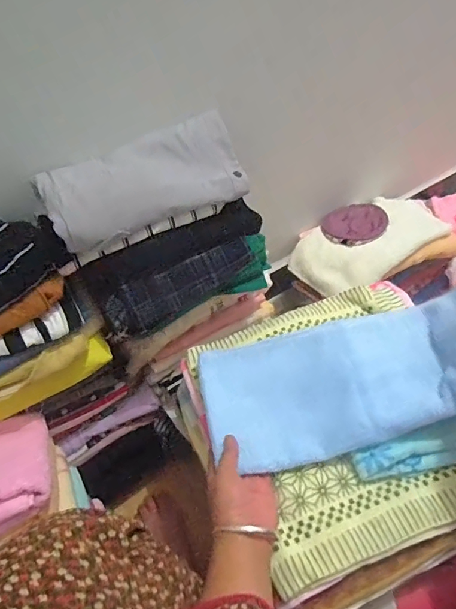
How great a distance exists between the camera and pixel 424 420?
1.571 ft

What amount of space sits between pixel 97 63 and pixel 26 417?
495 mm

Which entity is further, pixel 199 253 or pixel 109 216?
pixel 199 253

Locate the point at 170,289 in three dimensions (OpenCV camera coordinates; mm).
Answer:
(-81, -21, 595)

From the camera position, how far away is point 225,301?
74.7 centimetres

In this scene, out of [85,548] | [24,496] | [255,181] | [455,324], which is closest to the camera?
[85,548]

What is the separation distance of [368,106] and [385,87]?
38mm

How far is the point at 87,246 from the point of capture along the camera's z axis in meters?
0.507

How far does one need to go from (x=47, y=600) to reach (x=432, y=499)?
394 millimetres

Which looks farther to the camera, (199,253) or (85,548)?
(199,253)

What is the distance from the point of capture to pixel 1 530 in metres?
0.472

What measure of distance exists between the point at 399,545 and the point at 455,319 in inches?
10.67

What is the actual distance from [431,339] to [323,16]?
0.471 m

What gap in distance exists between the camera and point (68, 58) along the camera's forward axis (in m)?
0.578

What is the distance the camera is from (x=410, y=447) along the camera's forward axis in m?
0.490

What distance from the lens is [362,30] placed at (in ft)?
1.984

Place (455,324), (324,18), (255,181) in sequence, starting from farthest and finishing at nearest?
(255,181) → (324,18) → (455,324)

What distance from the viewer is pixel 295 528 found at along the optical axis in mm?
459

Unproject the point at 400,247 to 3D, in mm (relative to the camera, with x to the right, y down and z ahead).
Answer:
(360, -118, 890)

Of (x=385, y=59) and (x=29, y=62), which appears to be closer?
(x=29, y=62)

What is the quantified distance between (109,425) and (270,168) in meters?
0.541

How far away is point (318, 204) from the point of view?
2.828 feet

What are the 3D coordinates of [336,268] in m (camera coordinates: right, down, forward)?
(0.222, -0.074, 0.876)
